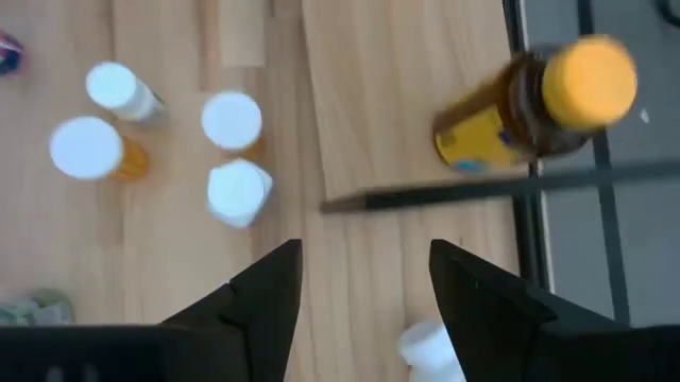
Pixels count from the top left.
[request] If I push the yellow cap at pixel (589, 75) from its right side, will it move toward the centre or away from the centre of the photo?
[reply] Toward the centre
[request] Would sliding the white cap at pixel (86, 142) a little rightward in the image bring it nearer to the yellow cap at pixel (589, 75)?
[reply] Yes
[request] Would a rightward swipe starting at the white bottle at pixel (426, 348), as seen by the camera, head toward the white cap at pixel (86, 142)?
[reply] No
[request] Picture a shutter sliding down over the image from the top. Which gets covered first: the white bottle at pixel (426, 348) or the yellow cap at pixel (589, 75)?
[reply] The yellow cap
